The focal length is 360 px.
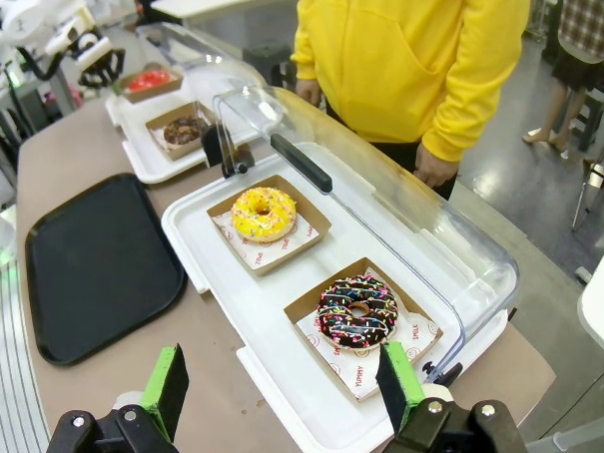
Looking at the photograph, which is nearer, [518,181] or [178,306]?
[178,306]

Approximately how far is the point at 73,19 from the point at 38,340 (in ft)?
1.908

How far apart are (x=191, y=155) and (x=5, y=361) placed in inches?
23.13

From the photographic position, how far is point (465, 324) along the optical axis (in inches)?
10.23

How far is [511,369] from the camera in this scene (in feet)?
1.202

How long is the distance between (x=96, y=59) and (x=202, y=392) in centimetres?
61.4

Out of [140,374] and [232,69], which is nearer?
[140,374]

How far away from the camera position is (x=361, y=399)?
1.142ft

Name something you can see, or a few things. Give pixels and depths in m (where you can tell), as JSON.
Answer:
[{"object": "red-iced ring donut", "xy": [147, 79]}, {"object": "large black tray", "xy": [90, 264], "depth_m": 0.515}]

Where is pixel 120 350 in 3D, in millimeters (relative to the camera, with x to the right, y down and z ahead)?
(-241, 163, 418)

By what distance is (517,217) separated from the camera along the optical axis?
1.638 m

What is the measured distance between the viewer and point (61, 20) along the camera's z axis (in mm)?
506

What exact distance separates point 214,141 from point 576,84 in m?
2.209

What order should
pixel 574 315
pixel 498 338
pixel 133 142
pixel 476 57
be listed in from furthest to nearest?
pixel 574 315, pixel 133 142, pixel 476 57, pixel 498 338

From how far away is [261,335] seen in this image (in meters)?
0.420

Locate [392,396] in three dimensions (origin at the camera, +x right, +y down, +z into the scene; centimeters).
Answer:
(3.2, 6.0, 11.6)

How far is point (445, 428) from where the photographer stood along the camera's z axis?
0.088m

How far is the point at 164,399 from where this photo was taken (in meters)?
0.106
